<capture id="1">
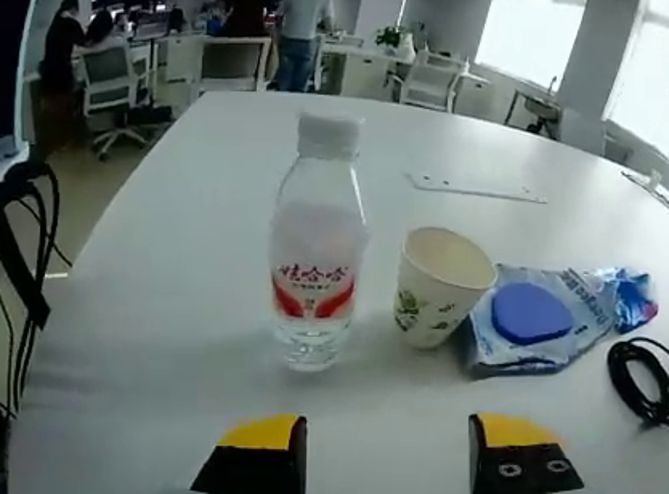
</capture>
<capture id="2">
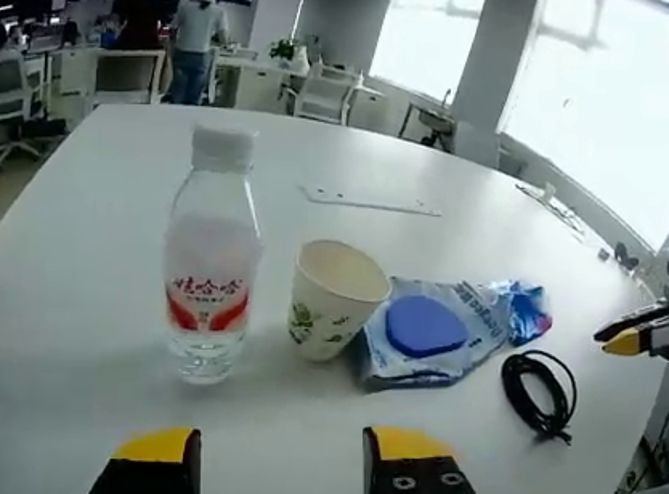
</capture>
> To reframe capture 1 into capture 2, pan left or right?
Right
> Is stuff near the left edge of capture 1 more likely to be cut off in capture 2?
Yes
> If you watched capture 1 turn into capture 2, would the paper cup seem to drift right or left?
Left
